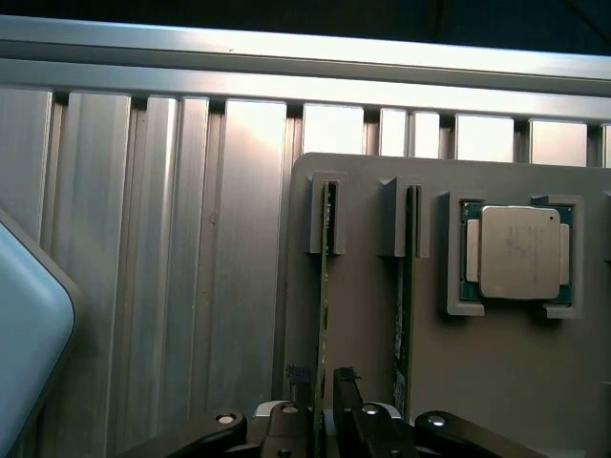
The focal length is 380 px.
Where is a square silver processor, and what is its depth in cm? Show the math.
Pixel: (520, 236)
Endpoints: (519, 206), (519, 299)
Size in the image = 299 - 206 = 93 px
True size: about 4.3 cm
Distance = focal length * true size / size in the image = 380 * 4.3 / 93 = 17.6 cm
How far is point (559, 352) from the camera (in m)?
0.184
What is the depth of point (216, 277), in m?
0.187
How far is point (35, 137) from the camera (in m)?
0.187
